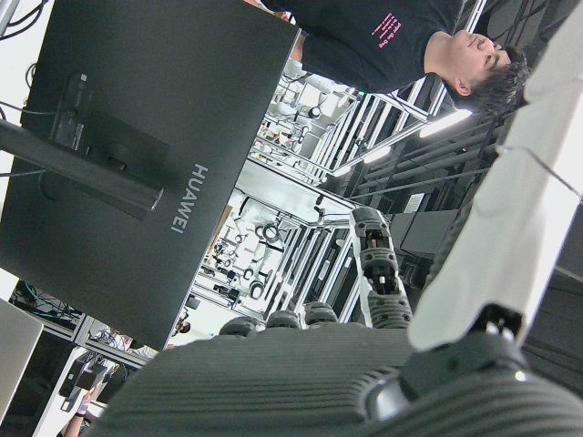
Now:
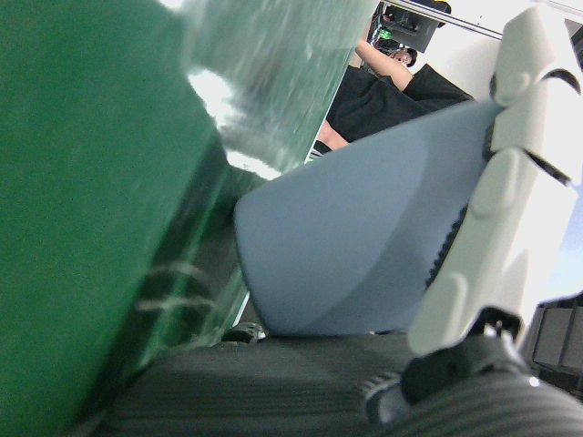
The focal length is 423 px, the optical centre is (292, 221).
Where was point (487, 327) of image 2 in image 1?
on the gripper
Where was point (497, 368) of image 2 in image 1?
on the gripper
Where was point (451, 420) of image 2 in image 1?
on the gripper
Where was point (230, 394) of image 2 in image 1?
on the gripper
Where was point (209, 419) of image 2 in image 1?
on the gripper
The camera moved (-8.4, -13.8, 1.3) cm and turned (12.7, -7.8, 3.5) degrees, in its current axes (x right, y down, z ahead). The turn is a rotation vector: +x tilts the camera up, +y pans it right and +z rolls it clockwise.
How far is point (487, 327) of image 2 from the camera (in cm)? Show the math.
Match in image 1: it moves with the camera, so can't triangulate
Depth ≈ 7.0 cm
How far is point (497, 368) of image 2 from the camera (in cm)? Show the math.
Match in image 1: it moves with the camera, so can't triangulate
Depth ≈ 6.3 cm
